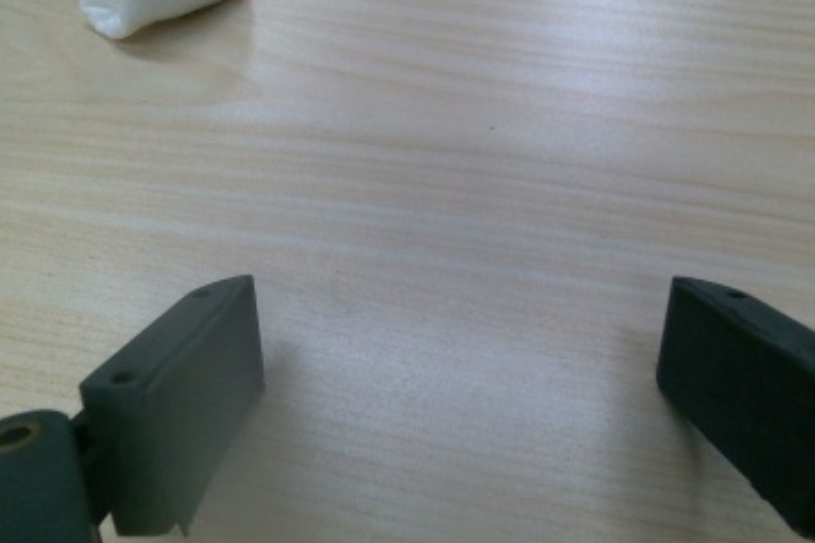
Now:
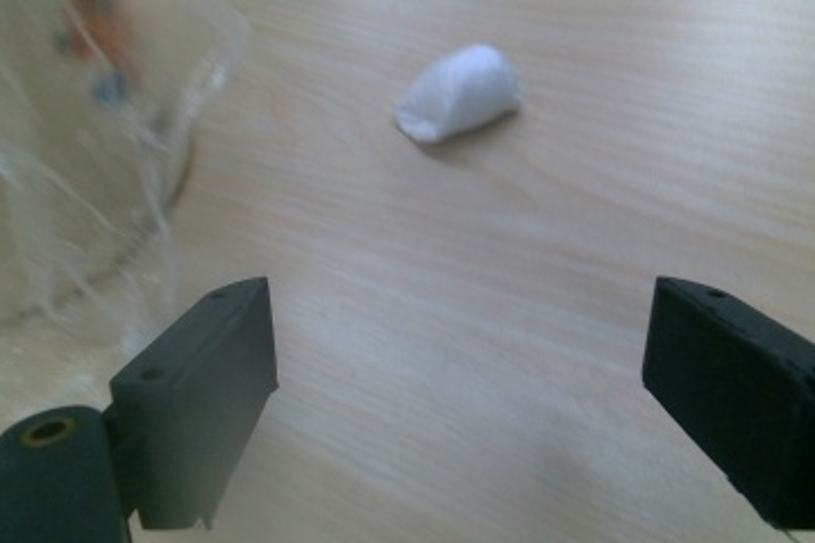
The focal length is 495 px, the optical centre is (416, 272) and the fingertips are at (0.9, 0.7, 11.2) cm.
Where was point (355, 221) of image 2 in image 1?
[26, 139]
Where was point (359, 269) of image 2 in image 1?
[26, 193]
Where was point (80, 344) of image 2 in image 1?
out of view
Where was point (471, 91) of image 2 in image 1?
out of view
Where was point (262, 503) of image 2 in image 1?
out of view
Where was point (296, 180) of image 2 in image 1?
out of view
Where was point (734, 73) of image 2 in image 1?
out of view
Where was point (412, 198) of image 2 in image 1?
[103, 103]
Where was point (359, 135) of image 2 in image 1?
[42, 43]
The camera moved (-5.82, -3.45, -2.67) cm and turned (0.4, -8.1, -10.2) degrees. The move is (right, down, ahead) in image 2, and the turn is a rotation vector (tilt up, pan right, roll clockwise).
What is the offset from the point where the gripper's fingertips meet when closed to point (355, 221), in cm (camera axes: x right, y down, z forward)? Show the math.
Same point in image 1: (26, 139)
Lens distortion: small
Without the rotation = (26, 139) rotated by (-0.4, 8.1, 10.2) degrees = (155, 99)
Shift in x = 155 − 355 = -200 px
Pixels from centre = 155 − 416 = -261 px
Depth = (focal length × move right − pixels from centre × move ahead) ÷ shift = (495 × (-5.82) − (-261) × (-2.67)) ÷ (-200) = (-2880.9 − 696.87) ÷ (-200) = -3577.77 ÷ (-200) = 17.9 cm
Right of the camera = (x − centre x) × depth ÷ focal length = (355 − 416) × 17.9 ÷ 495 = -2.2 cm
Down from the camera = (y − centre y) × depth ÷ focal length = (221 − 272) × 17.9 ÷ 495 = -1.8 cm
From the fingertips = (right, down, depth) − fingertips = (-2.2, -1.8, 17.9) − (0.9, 0.7, 11.2) = (-3.1, -2.5, 6.7) cm
Would the fingertips close on that exact spot? no
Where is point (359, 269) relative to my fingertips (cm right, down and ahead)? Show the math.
Same point in image 1: (26, 193)
Lens distortion: small
Without the rotation = (26, 193) rotated by (-0.4, 8.1, 10.2) degrees = (146, 148)
Shift in x = 146 − 359 = -213 px
Pixels from centre = 146 − 416 = -270 px
Depth = (focal length × move right − pixels from centre × move ahead) ÷ shift = (495 × (-5.82) − (-270) × (-2.67)) ÷ (-213) = (-2880.9 − 720.9) ÷ (-213) = -3601.8 ÷ (-213) = 16.9 cm
Right of the camera = (x − centre x) × depth ÷ focal length = (359 − 416) × 16.9 ÷ 495 = -1.9 cm
Down from the camera = (y − centre y) × depth ÷ focal length = (269 − 272) × 16.9 ÷ 495 = -0.1 cm
From the fingertips = (right, down, depth) − fingertips = (-1.9, -0.1, 16.9) − (0.9, 0.7, 11.2) = (-2.8, -0.8, 5.7) cm
Would the fingertips close on that exact spot? no
